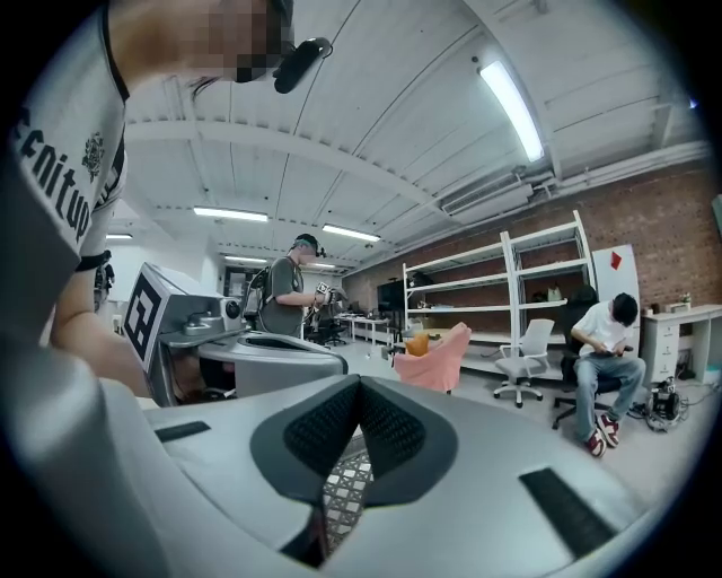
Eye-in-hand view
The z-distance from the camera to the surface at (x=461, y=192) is 1.97 m.
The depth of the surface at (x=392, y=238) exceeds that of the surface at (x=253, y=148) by 2.43 m.
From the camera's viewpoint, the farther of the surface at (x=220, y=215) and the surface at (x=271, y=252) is the surface at (x=271, y=252).
